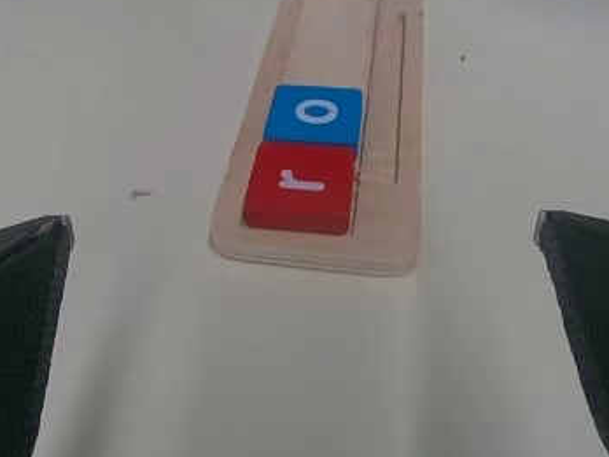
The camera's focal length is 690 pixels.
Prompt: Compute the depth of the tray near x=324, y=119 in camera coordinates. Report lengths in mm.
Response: 260 mm

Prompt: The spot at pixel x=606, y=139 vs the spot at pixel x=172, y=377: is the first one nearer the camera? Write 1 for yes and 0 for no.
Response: 0

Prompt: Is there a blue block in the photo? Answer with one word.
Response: Yes

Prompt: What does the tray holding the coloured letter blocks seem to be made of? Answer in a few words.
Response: Light-coloured wood

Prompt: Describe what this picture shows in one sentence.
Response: A wooden tray holding a red block and a blue block, each marked with a white letter, lies on a pale surface between two dark gripper fingers.

